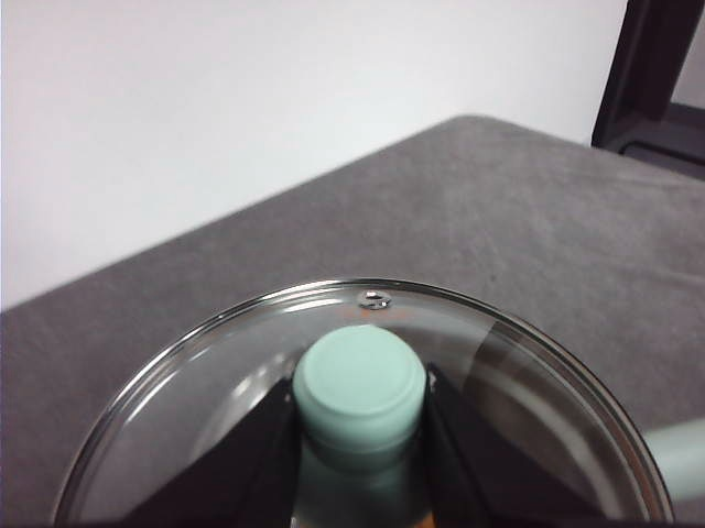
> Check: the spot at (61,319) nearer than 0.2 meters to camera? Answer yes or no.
no
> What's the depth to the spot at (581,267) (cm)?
51.3 centimeters
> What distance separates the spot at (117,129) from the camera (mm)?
460 millimeters
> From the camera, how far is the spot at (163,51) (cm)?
45.9 centimeters
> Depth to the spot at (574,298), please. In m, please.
0.475 meters
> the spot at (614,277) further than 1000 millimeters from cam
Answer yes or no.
no
